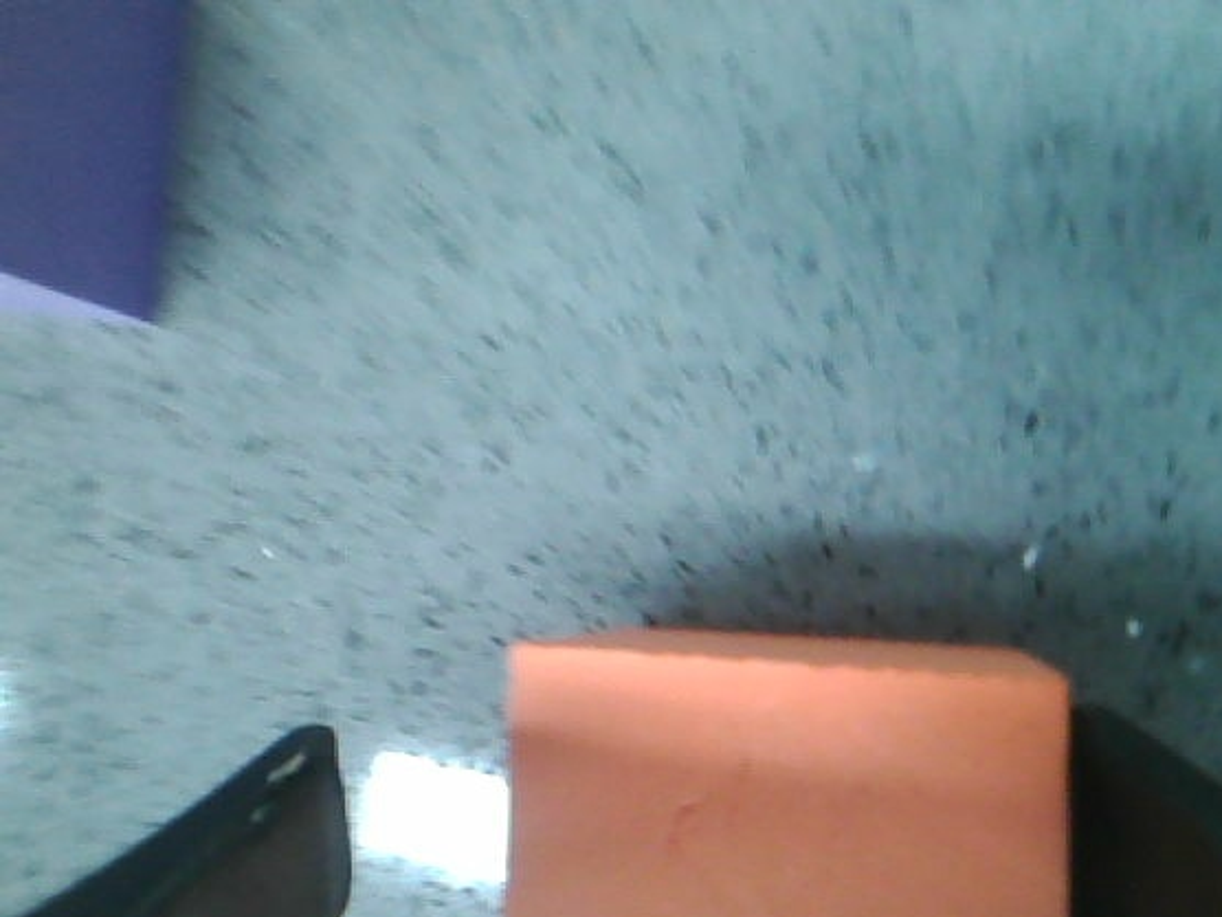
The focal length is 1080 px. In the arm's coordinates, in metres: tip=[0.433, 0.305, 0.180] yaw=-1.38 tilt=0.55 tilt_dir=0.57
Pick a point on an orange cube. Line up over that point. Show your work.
Orange cube: at (785, 847)
Spot straight below the gripper: (723, 799)
Offset right in the image ≈ 0.006 m
Offset up in the image ≈ -0.004 m
Image right, in the arm's axes = (cos(yaw), sin(yaw)) = (cos(-1.38), sin(-1.38)) = (0.190, -0.982)
Image up, in the arm's axes = (-sin(yaw), cos(yaw)) = (0.982, 0.190)
Move = offset right * image right + offset up * image up = 0.006 * (0.190, -0.982) + (-0.004) * (0.982, 0.190) = (-0.003, -0.007) m
Target = tip + move = (0.433, 0.305) + (-0.003, -0.007) = (0.430, 0.298) m
Length of the move = sqrt((-0.003)^2 + (-0.007)^2) = 0.008 m
Lined up before the move (within 0.02 m)? 0.008 < 0.02, so yes
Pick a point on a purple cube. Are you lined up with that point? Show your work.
Purple cube: at (91, 152)
Spot straight below the gripper: (723, 799)
Offset right in the image ≈ -0.104 m
Offset up in the image ≈ 0.098 m
Image right, in the arm's axes = (cos(yaw), sin(yaw)) = (cos(-1.38), sin(-1.38)) = (0.190, -0.982)
Image up, in the arm's axes = (-sin(yaw), cos(yaw)) = (0.982, 0.190)
Move = offset right * image right + offset up * image up = -0.104 * (0.190, -0.982) + 0.098 * (0.982, 0.190) = (0.076, 0.121) m
Target = tip + move = (0.433, 0.305) + (0.076, 0.121) = (0.509, 0.426) m
Length of the move = sqrt(0.076^2 + 0.121^2) = 0.143 m
Lined up (within 0.02 m)? 0.143 >= 0.02, so no
